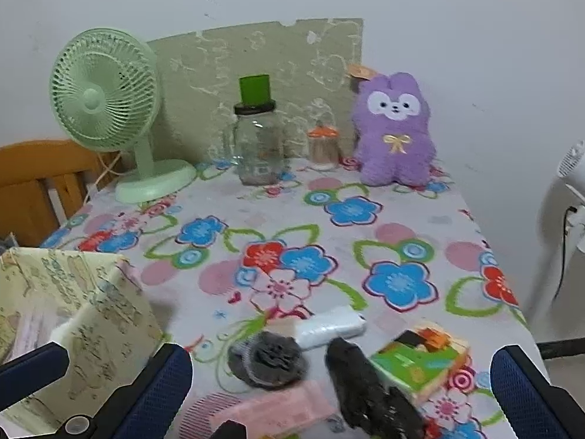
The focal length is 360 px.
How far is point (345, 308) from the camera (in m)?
0.33
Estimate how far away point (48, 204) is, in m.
0.77
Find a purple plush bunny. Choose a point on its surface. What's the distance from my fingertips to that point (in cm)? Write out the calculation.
Where the fingertips would meet: at (343, 344), depth ≈ 12.9 cm
Purple plush bunny: at (390, 111), depth ≈ 58.2 cm
Ahead = object depth - fingertip depth = 58.2 - 12.9 = 45.3 cm
Right of the fingertips ≈ 8.4 cm
Down from the fingertips ≈ -26.3 cm
Total distance = √(ahead² + right² + down²) = √(45.3² + 8.4² + (-26.3)²) = 53.1 cm
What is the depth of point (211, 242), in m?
0.47
